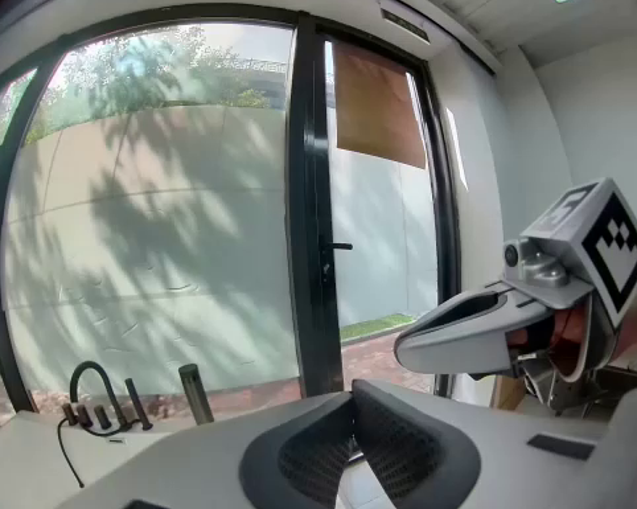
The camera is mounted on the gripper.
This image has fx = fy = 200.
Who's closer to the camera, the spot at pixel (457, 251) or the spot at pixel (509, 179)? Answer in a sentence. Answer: The spot at pixel (509, 179) is in front.
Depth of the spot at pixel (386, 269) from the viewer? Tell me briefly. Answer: Depth: 100.1 centimetres.
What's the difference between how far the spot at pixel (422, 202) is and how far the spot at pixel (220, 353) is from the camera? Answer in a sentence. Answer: It's 35.4 centimetres deeper.
